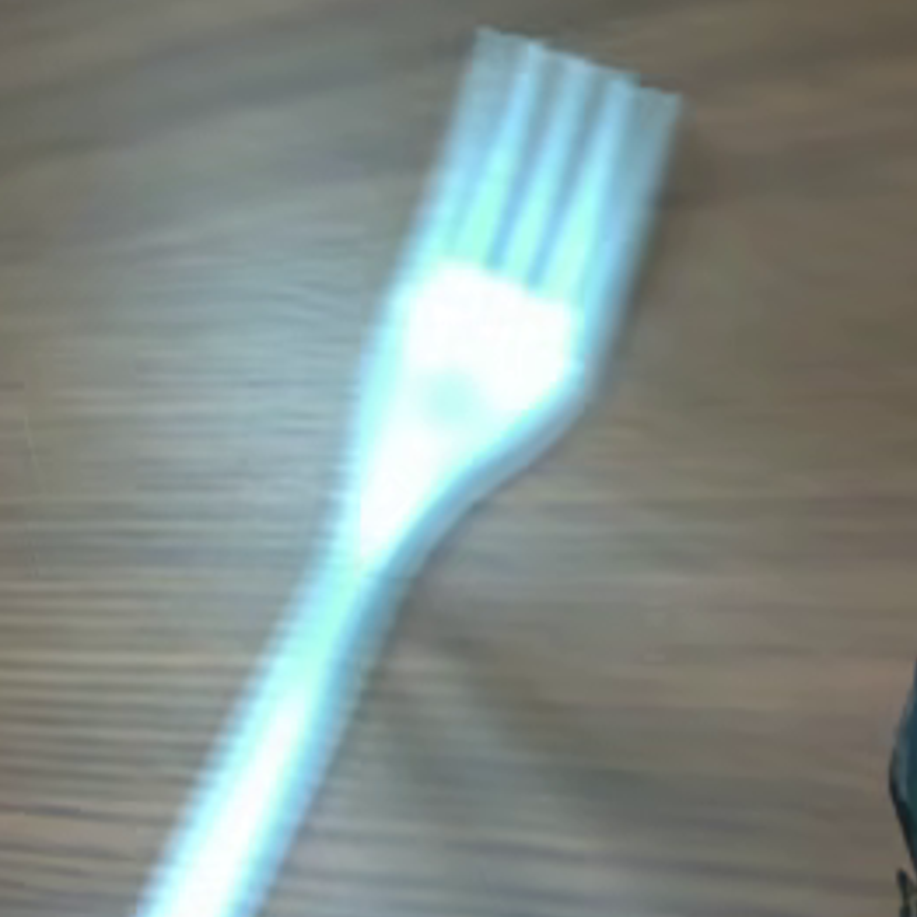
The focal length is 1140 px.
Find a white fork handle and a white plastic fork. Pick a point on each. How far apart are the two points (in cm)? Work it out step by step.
White fork handle: pixel (278, 736), depth ≈ 17.0 cm
White plastic fork: pixel (505, 309), depth ≈ 16.1 cm
Gap across the image ≈ 7.2 cm
Depth gap = 17.0 − 16.1 = 0.9 cm
Straight-line distance = √(gap across the image² + depth gap²) = √(7.2² + 0.9²) = 7.3 cm
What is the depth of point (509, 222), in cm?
16.5
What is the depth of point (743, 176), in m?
0.157
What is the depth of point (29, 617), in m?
0.188
